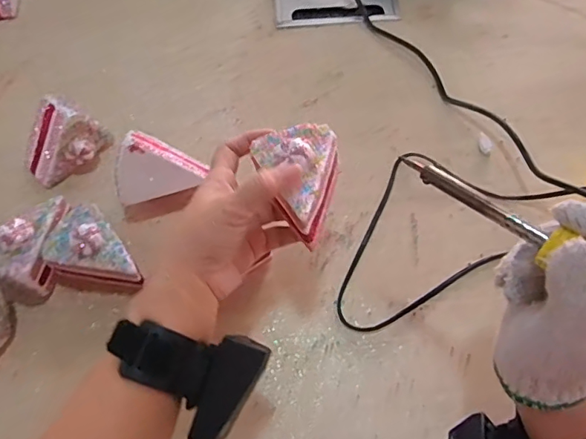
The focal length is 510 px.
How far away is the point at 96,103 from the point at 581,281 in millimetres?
531

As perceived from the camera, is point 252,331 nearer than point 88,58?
Yes

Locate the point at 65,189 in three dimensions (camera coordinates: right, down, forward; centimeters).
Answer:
(-24.1, -3.2, 54.6)

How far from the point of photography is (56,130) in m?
0.52

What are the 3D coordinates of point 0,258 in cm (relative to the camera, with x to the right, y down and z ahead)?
(-25.4, 3.4, 44.7)

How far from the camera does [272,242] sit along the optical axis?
41.0cm

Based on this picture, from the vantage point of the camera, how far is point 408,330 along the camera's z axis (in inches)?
18.05

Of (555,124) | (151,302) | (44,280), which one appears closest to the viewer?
(151,302)

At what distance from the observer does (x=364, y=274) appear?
487 mm

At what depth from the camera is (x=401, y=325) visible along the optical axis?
46.1 cm

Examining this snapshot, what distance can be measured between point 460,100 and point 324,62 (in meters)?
0.17

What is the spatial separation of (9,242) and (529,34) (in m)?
0.62

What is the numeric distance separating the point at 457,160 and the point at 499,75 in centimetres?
13.8

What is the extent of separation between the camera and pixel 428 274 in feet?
1.59

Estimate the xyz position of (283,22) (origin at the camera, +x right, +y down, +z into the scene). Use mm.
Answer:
(-11, -250, 644)

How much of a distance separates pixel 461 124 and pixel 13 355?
1.660 ft

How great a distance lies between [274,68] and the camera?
60.7 cm

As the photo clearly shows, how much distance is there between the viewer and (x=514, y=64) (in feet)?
1.98

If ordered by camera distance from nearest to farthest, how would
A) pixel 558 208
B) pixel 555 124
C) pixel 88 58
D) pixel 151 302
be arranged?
1. pixel 558 208
2. pixel 151 302
3. pixel 555 124
4. pixel 88 58

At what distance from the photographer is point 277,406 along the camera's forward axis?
0.43 meters

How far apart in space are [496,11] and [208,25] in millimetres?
368

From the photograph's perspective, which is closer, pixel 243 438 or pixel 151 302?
pixel 151 302
